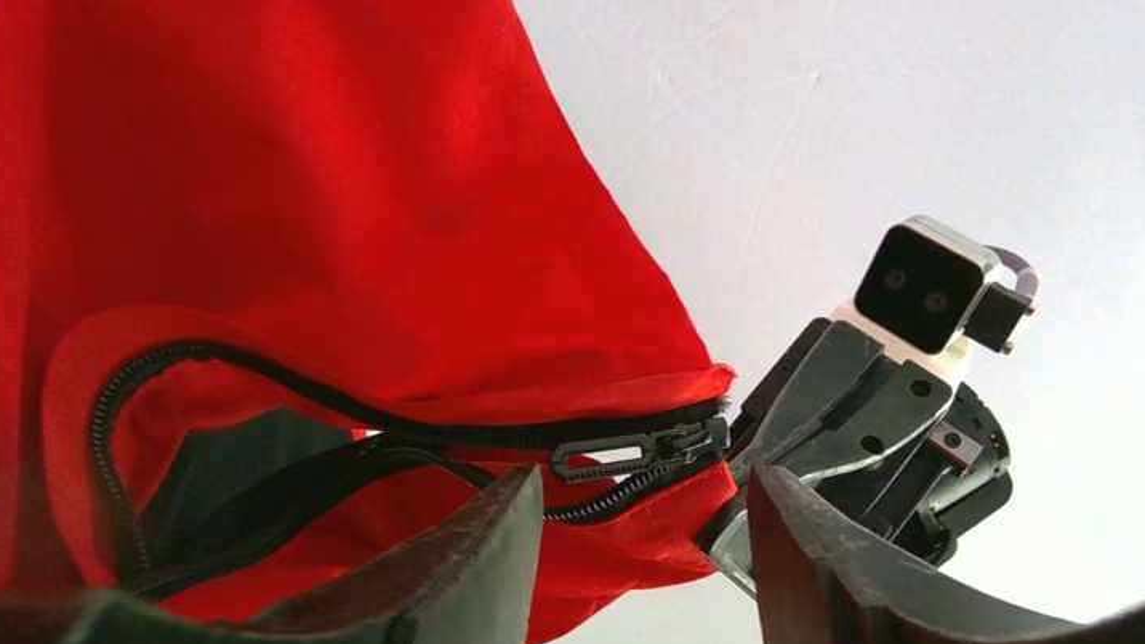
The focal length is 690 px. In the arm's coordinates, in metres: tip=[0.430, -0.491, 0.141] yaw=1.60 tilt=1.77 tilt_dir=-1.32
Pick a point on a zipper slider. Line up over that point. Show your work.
Zipper slider: at (674, 447)
Where the gripper would land: (88, 557)
Offset right in the picture: about -0.012 m, ignoring height (the point only appears right of the landing spot because of the viewpoint)
Offset up in the picture: about 0.004 m
Picture right, in the arm's axes = (cos(yaw), sin(yaw)) = (cos(1.60), sin(1.60)) = (-0.029, 1.000)
Picture up, in the arm's axes = (-sin(yaw), cos(yaw)) = (-1.000, -0.029)
Move = offset right * picture right + offset up * picture up = -0.012 * (-0.029, 1.000) + 0.004 * (-1.000, -0.029) = (-0.004, -0.012) m
New position = tip + move = (0.430, -0.491) + (-0.004, -0.012) = (0.426, -0.503) m
Length of the move = sqrt((-0.004)^2 + (-0.012)^2) = 0.013 m
Lined up to begin with (within 0.02 m)? 0.013 < 0.02, so yes
